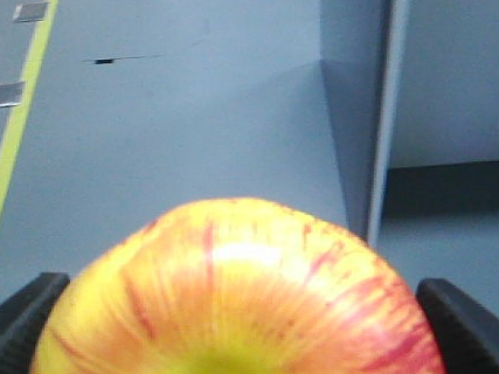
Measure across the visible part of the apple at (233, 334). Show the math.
True span ≈ 6.9 cm
Endpoints: (41, 334), (431, 334)
Span in pixels = 431 − 41 = 390 px
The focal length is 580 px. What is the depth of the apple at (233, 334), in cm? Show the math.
Distance = focal length × true span ÷ span in pixels = 580 × 6.9 ÷ 390 = 10.3 cm
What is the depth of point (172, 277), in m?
0.097
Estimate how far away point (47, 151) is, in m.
1.741
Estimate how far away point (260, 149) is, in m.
1.658
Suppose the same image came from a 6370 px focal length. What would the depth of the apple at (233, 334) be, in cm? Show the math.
Distance = focal length × true span ÷ span in pixels = 6370 × 6.9 ÷ 390 = 112.7 cm
